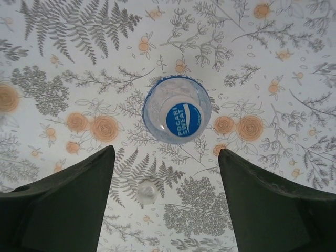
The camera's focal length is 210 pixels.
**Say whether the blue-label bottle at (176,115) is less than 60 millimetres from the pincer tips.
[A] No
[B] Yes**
B

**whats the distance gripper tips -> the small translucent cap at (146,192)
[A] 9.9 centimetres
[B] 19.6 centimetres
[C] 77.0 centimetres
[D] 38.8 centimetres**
B

